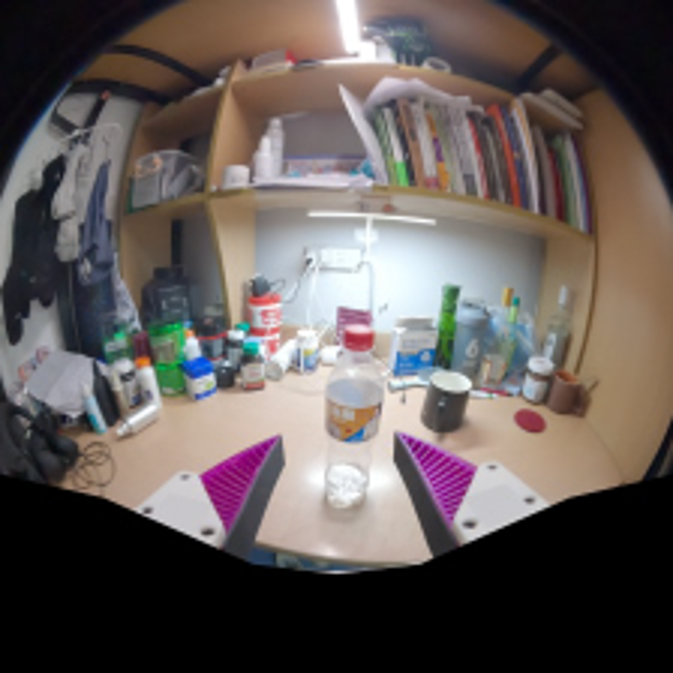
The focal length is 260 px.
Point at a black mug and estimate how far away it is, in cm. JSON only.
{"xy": [446, 395], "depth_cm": 46.5}
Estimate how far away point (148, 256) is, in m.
0.72
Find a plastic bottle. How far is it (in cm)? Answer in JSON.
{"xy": [356, 386], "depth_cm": 25.6}
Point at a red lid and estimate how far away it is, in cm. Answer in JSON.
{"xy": [356, 338], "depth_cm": 26.0}
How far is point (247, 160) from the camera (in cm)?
62.3
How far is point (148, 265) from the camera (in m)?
0.73
